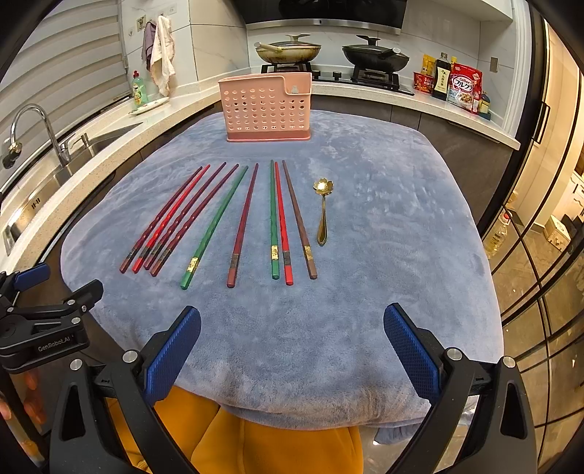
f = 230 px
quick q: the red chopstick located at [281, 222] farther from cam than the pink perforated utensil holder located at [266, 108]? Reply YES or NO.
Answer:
NO.
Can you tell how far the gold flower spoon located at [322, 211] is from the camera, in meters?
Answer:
Around 0.292 m.
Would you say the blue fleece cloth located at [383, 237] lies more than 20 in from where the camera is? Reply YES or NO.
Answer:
NO.
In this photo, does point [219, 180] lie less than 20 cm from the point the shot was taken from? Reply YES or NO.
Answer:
NO.
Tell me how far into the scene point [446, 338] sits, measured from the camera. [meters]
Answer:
Around 0.174 m.
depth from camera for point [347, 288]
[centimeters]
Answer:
Around 21.8 cm.
